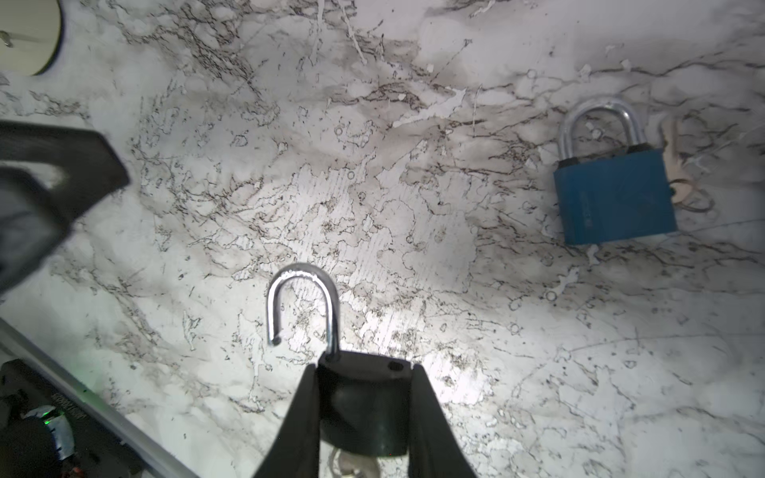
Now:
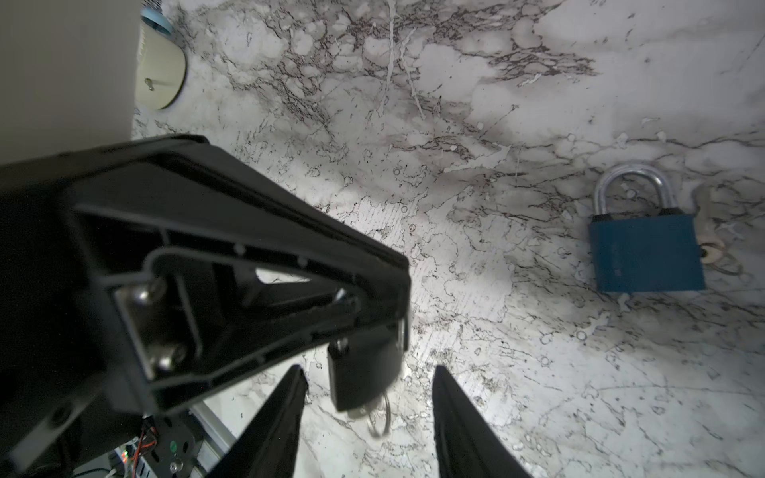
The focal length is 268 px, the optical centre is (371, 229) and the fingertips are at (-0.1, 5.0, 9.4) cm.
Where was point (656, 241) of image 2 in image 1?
[627, 183]
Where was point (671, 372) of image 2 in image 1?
[642, 322]
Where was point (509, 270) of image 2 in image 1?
[471, 233]
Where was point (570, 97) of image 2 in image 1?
[528, 26]
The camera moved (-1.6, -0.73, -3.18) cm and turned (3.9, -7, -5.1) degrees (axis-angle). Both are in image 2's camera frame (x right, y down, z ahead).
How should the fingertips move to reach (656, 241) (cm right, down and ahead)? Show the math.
In image 1: (627, 183)
Lens distortion: small
Without the rotation = (627, 183) rotated by (-3.9, 7, 5.1) degrees = (699, 224)
Disparity in x = 699 − 656 = 43 px
Pixels from centre = 699 − 371 = 328 px
Depth = (focal length × move right − pixels from centre × move ahead) / disparity = (268 × (-1.6) − 328 × (-3.18)) / 43 = (-428.8 − (-1043.04)) / 43 = 614.24 / 43 = 14.3 cm
Right of the camera = (x − centre x) × depth / focal length = (656 − 371) × 14.3 / 268 = 15.2 cm
Down from the camera = (y − centre y) × depth / focal length = (241 − 229) × 14.3 / 268 = 0.6 cm
Offset = (right, down, depth) − fingertips = (15.2, 0.6, 14.3) − (-0.1, 5.0, 9.4) = (15.3, -4.4, 4.9) cm
Between the fingers? no
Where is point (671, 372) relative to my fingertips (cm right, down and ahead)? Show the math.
In image 1: (642, 322)
Lens distortion: small
Without the rotation = (642, 322) rotated by (-3.9, 7, 5.1) degrees = (716, 389)
Disparity in x = 716 − 671 = 45 px
Pixels from centre = 716 − 371 = 345 px
Depth = (focal length × move right − pixels from centre × move ahead) / disparity = (268 × (-1.6) − 345 × (-3.18)) / 45 = (-428.8 − (-1097.1)) / 45 = 668.3 / 45 = 14.9 cm
Right of the camera ≈ 16.8 cm
Down from the camera ≈ 7.5 cm
Offset = (right, down, depth) − fingertips = (16.8, 7.5, 14.9) − (-0.1, 5.0, 9.4) = (16.9, 2.5, 5.5) cm
Between the fingers? no
